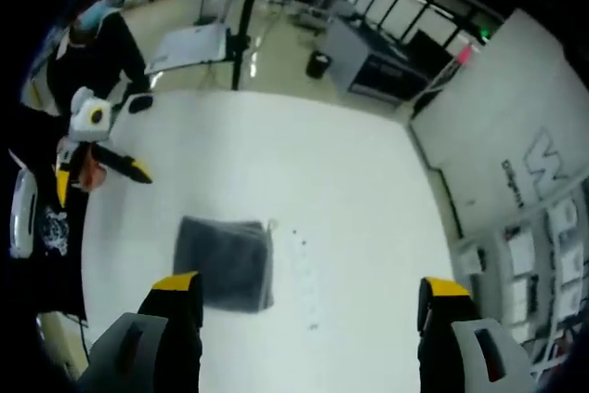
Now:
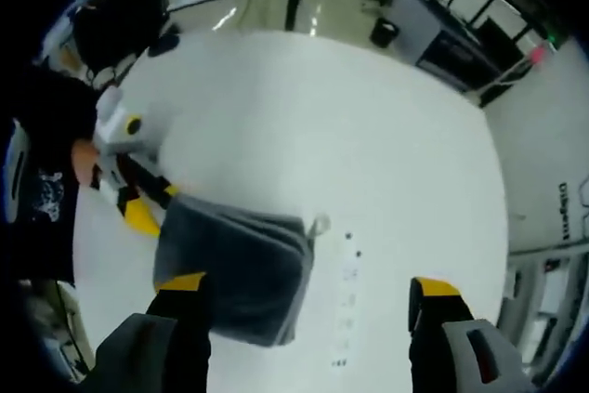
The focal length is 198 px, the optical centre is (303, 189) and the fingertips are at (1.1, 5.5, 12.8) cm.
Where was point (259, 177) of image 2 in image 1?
[225, 198]
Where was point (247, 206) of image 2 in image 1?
[216, 217]
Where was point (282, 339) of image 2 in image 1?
[264, 303]
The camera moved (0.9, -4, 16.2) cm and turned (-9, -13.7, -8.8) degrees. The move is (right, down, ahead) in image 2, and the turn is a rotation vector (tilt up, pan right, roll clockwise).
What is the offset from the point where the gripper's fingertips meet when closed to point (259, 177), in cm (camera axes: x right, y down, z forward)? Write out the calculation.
In image 1: (225, 198)
Lens distortion: too large to triangulate
Depth ~ 28.7 cm
Right of the camera = (x - centre x) * depth / focal length = (259 - 303) * 28.7 / 198 = -6.4 cm
Down from the camera = (y - centre y) * depth / focal length = (177 - 189) * 28.7 / 198 = -1.7 cm
Offset = (right, down, depth) - fingertips = (-6.4, -1.7, 28.7) - (1.1, 5.5, 12.8) = (-7.5, -7.2, 15.9) cm
Between the fingers? no
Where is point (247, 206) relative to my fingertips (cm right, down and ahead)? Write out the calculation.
In image 1: (216, 217)
Lens distortion: too large to triangulate
Depth ~ 27.4 cm
Right of the camera ~ -8.0 cm
Down from the camera ~ 2.5 cm
Offset = (right, down, depth) - fingertips = (-8.0, 2.5, 27.4) - (1.1, 5.5, 12.8) = (-9.1, -3.0, 14.6) cm
Between the fingers? no
